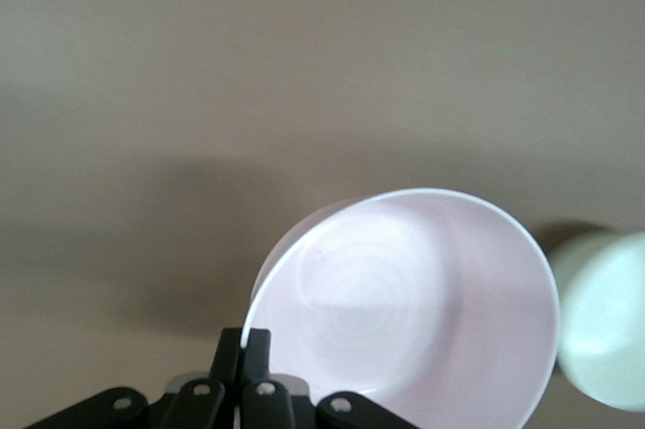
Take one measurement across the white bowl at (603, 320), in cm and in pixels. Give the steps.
Actual span ≈ 10.9 cm
Opposite edges: (597, 232), (597, 400)
Apparent span = 400 - 232 = 168 px
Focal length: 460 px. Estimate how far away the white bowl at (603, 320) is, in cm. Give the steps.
Depth = focal length × actual span / apparent span = 460 × 10.9 / 168 = 29.8 cm
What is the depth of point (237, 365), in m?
0.136
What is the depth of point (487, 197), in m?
0.304
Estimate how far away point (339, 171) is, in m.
0.293
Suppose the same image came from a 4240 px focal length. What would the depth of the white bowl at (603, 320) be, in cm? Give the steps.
Depth = focal length × actual span / apparent span = 4240 × 10.9 / 168 = 275.1 cm
